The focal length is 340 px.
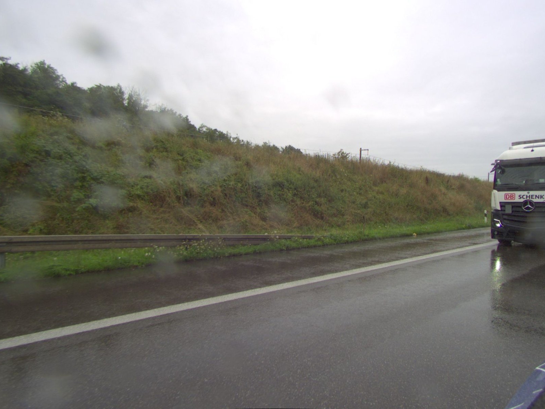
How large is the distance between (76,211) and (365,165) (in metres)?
22.4

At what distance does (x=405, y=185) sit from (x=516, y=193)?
55.2 feet

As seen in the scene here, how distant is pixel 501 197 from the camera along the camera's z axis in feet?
40.2

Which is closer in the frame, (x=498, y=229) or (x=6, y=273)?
(x=6, y=273)

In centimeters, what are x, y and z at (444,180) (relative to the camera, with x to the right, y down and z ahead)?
(1747, -230, 3410)

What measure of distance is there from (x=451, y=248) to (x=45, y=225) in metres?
12.5

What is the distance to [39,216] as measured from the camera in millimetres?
9924

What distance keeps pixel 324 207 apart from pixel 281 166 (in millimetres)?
4387

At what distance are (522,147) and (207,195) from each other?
12.3 meters

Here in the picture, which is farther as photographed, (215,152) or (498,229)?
(215,152)

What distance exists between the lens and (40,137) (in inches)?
503

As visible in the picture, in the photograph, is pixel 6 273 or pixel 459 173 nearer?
pixel 6 273

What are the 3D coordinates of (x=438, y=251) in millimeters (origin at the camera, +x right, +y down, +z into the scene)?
(5078, 1382, 10321)

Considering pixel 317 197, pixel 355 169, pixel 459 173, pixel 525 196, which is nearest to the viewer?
pixel 525 196

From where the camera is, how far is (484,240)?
1335 cm

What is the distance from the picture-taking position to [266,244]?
10.7 meters

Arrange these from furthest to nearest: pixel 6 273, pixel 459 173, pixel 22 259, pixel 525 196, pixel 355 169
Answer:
pixel 459 173
pixel 355 169
pixel 525 196
pixel 22 259
pixel 6 273

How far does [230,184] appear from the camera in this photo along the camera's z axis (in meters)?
15.1

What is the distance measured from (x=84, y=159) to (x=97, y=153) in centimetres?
88

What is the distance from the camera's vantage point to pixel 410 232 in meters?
16.0

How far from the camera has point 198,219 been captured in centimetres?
1342

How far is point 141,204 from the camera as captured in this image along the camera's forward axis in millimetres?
12357

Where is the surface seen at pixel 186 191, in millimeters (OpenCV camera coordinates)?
(-3570, -528, 14095)
